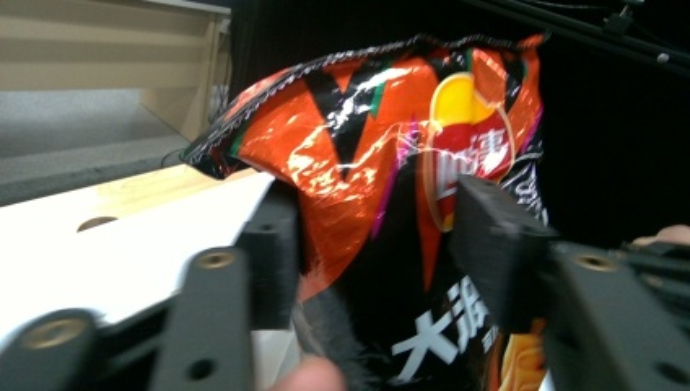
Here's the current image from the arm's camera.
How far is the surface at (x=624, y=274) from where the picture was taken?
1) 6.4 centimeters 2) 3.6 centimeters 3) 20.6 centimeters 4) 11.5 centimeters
1) 6.4 centimeters
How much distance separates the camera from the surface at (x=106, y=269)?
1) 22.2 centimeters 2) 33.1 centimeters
2) 33.1 centimeters
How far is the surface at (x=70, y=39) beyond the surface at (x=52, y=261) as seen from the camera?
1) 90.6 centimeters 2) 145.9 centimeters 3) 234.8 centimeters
1) 90.6 centimeters
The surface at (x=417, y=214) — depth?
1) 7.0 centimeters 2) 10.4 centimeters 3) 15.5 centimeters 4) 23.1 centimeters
2) 10.4 centimeters
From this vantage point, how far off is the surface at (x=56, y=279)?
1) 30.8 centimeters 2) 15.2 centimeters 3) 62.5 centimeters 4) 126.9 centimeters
1) 30.8 centimeters
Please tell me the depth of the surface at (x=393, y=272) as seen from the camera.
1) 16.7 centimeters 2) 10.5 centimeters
2) 10.5 centimeters
